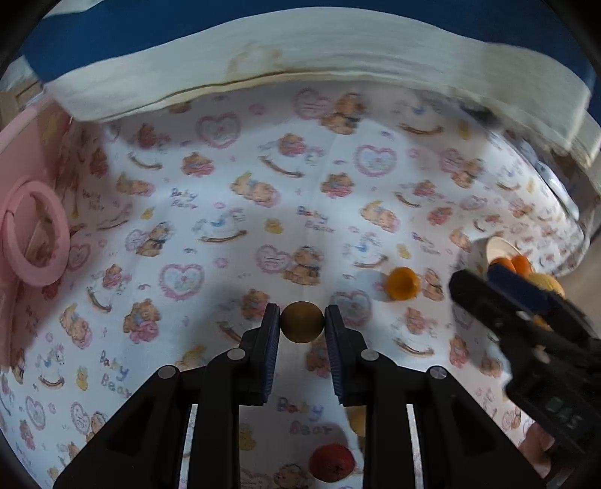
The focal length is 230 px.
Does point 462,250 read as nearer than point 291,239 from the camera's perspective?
No

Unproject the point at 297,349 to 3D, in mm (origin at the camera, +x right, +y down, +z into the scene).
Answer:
(-1, 66, 145)

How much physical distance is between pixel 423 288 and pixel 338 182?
0.426 feet

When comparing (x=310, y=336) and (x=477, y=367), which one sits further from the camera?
(x=477, y=367)

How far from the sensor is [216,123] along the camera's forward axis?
15.2cm

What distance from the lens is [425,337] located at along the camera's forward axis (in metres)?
0.166

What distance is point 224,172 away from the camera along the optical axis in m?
0.197

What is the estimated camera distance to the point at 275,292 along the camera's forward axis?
0.166m

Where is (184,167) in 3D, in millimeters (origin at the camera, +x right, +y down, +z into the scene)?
(-104, -76, 181)

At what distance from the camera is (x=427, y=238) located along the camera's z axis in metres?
0.241

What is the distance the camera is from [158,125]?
0.480 ft

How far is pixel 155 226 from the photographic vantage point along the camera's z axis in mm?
178

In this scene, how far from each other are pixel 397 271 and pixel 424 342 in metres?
0.066

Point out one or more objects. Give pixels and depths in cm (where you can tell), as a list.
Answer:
- small round brownish-yellow fruit [302,322]: 11.5 cm
- printed cloth [233,211]: 20.4 cm
- glossy red tomato [331,462]
- yellow fruit [357,419]: 10.9 cm

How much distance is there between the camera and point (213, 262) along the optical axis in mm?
170

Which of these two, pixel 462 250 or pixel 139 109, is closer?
pixel 139 109

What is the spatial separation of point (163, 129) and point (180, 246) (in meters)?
0.102

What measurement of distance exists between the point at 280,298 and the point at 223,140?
132 millimetres
